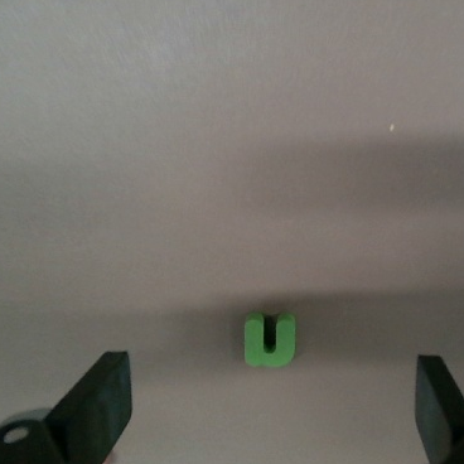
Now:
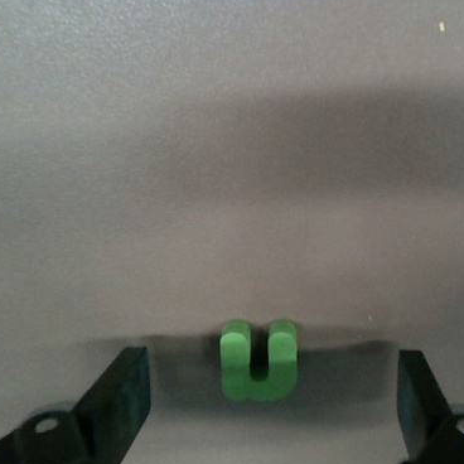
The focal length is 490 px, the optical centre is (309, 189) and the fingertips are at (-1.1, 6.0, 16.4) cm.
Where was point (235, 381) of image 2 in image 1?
[253, 352]
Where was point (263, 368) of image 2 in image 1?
[272, 345]
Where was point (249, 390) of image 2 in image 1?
[262, 358]
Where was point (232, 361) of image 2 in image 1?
[251, 338]
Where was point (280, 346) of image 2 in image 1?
[284, 330]
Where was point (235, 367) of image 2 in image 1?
[253, 342]
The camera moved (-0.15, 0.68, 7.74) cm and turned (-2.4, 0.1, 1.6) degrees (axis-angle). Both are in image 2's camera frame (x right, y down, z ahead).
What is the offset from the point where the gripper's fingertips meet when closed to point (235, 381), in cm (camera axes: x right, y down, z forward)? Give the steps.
Match in image 1: (253, 352)
Lens distortion: small
Corrected for the turn = (253, 352) rotated by (2.4, -0.1, -1.6) degrees = (257, 331)
Disparity in y = 331 - 381 = -50 px
Pixels from centre = 331 - 189 = 142 px
Depth = (focal length * move down - pixels from centre * move ahead) / disparity = (490 * 0.68 - 142 * 7.74) / (-50) = (333.2 - 1099.08) / (-50) = -765.88 / (-50) = 15.3 cm
Right of the camera = (x - centre x) * depth / focal length = (235 - 309) * 15.3 / 490 = -2.3 cm
Down from the camera = (y - centre y) * depth / focal length = (381 - 189) * 15.3 / 490 = 6.0 cm
From the fingertips = (right, down, depth) - fingertips = (-2.3, 6.0, 15.3) - (-1.1, 6.0, 16.4) = (-1.2, 0.0, -1.1) cm
Is that point where the fingertips would close? yes
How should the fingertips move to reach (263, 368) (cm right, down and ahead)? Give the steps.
Match in image 1: (272, 345)
Lens distortion: small
Corrected for the turn = (272, 345) rotated by (2.4, -0.1, -1.6) degrees = (276, 324)
Disparity in y = 324 - 368 = -44 px
Pixels from centre = 324 - 189 = 135 px
Depth = (focal length * move down - pixels from centre * move ahead) / disparity = (490 * 0.68 - 135 * 7.74) / (-44) = (333.2 - 1044.9) / (-44) = -711.7 / (-44) = 16.2 cm
Right of the camera = (x - centre x) * depth / focal length = (263 - 309) * 16.2 / 490 = -1.5 cm
Down from the camera = (y - centre y) * depth / focal length = (368 - 189) * 16.2 / 490 = 5.9 cm
From the fingertips = (right, down, depth) - fingertips = (-1.5, 5.9, 16.2) - (-1.1, 6.0, 16.4) = (-0.4, -0.1, -0.2) cm
Is that point where the fingertips would close? yes
